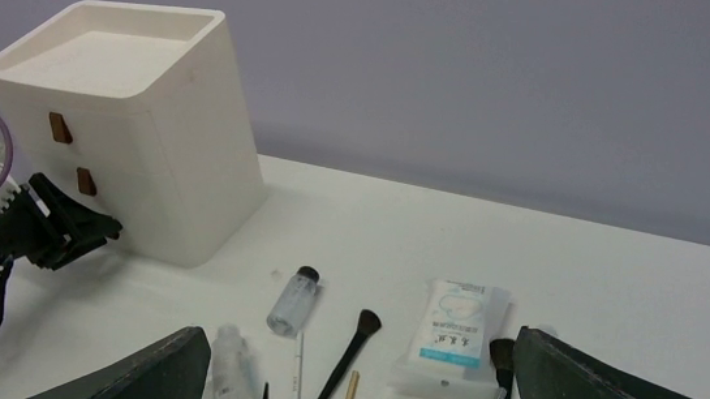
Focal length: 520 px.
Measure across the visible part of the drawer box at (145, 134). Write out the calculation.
Physical size ≈ 41.1 cm
Edge pixels: (81, 2), (206, 260)
Size in the image = √((206 − 81)² + (260 − 2)²) = 287 px
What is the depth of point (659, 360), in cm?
54.2
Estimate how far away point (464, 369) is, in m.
0.52
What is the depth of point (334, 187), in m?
0.82
